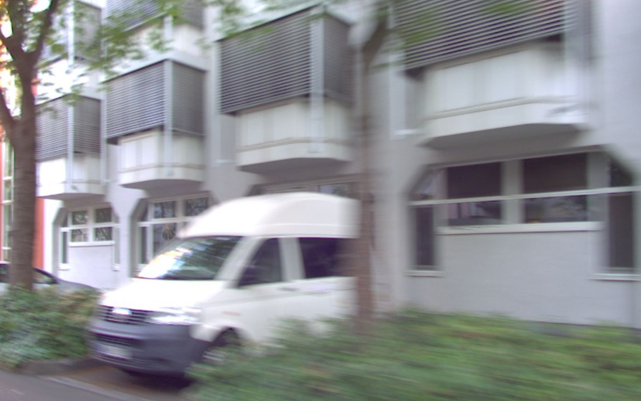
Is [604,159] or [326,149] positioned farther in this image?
[326,149]

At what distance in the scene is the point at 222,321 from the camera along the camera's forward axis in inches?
257

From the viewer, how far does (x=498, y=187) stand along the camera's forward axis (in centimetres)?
1094

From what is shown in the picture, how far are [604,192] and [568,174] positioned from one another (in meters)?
0.63

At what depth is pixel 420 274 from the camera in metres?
11.8

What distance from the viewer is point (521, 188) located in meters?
10.7

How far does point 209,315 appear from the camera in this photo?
252 inches

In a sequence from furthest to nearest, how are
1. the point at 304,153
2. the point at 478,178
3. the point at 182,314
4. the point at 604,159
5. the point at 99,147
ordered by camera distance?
1. the point at 99,147
2. the point at 304,153
3. the point at 478,178
4. the point at 604,159
5. the point at 182,314

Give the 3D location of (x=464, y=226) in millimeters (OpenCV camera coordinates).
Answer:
(2710, 500, 11320)

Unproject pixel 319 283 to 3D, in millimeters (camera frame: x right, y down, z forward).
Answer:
(-19, 1109, 8015)

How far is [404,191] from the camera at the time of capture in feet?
38.7

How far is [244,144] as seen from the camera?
42.5 feet

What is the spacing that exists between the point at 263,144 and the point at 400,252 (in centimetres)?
366

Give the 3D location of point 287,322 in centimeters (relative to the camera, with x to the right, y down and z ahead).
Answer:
(-42, 152, 740)

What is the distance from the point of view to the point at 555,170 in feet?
34.2

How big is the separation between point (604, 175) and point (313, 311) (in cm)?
550

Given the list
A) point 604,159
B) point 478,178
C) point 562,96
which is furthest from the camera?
point 478,178

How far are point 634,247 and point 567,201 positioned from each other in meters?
3.09

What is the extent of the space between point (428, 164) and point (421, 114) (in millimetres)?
978

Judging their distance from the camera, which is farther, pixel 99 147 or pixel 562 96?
pixel 99 147

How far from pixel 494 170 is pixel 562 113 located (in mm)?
1983

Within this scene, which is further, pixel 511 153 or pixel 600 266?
pixel 511 153

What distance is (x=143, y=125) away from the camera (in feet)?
49.4
